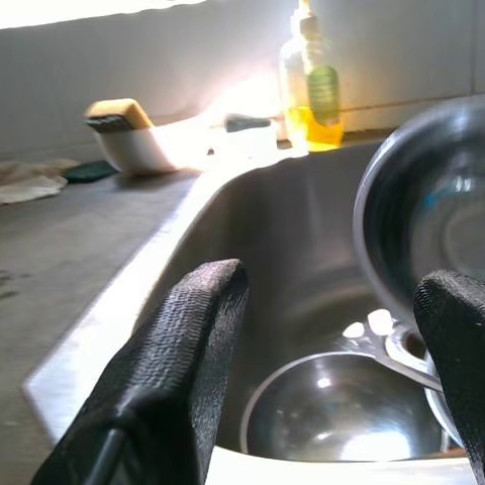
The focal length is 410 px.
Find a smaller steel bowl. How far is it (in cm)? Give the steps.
Location: (331, 419)
Opposite edges: (254, 408), (428, 408)
Span in the image = 428 - 254 = 174 px
Real span ~ 13.4 cm
Distance from the camera = focal length * real span / span in the image = 410 * 13.4 / 174 = 31.6 cm
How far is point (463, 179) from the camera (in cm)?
20.5
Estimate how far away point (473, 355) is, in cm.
7.5
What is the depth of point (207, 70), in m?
0.545
